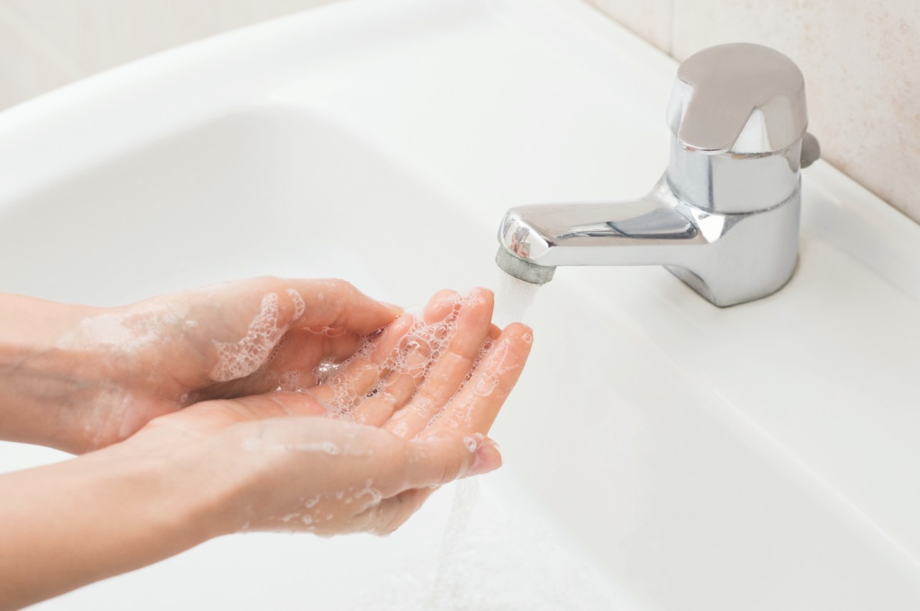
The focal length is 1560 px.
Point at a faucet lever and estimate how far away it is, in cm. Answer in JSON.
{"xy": [738, 101], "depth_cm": 57.6}
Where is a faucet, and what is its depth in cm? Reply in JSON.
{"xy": [696, 189], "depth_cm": 60.5}
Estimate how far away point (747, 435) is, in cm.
59.8
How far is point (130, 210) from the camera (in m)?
0.732
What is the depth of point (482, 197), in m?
0.691
